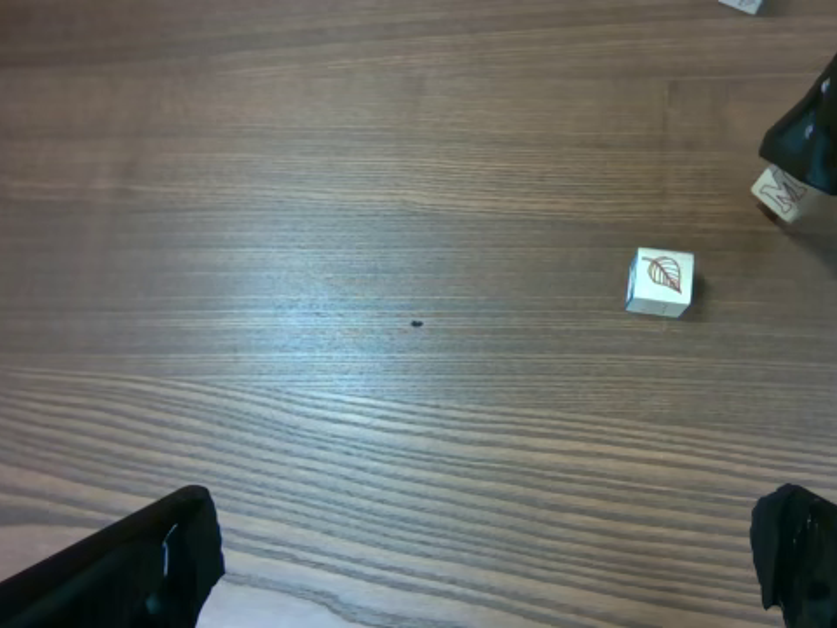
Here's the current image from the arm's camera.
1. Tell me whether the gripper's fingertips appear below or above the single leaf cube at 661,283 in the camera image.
below
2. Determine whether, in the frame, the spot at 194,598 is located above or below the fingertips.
below
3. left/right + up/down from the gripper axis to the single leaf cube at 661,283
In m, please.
right 0.089, then down 0.046
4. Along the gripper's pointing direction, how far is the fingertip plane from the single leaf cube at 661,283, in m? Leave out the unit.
0.210
